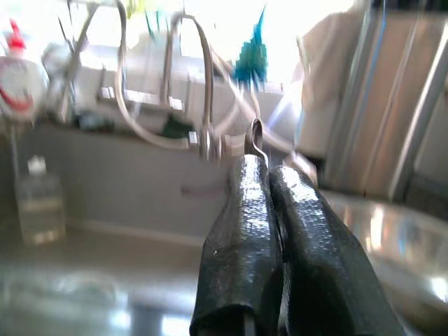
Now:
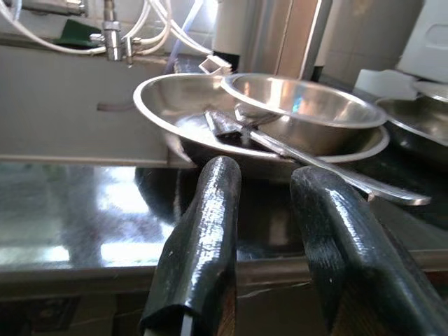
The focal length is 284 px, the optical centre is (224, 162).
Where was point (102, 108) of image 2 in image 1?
[185, 191]
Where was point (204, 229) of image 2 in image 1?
moved
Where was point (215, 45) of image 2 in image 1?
[299, 144]
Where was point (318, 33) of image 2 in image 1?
[414, 142]
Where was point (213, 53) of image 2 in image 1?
[296, 150]
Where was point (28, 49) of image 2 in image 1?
[135, 142]
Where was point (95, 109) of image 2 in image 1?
[181, 194]
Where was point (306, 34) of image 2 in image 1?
[401, 143]
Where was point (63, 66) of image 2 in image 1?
[160, 157]
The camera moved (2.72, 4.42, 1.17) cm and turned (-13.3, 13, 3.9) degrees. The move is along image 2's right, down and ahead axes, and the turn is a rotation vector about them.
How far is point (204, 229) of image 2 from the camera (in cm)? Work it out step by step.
In image 1: it moved, so can't triangulate
Depth ≈ 6.2 cm
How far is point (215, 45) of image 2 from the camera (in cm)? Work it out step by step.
In image 1: (299, 144)
Lens distortion: small
Corrected for the turn = (299, 144) rotated by (13.3, -13, -3.9) degrees = (231, 74)
Parallax in y = 74 - 45 = 29 px
Pixels from centre = 74 - 162 = -88 px
Depth = (focal length × move down - pixels from centre × move ahead) / parallax = (284 × 4.42 - (-88) × 1.17) / 29 = (1255.28 - (-102.96)) / 29 = 1358.24 / 29 = 46.8 cm
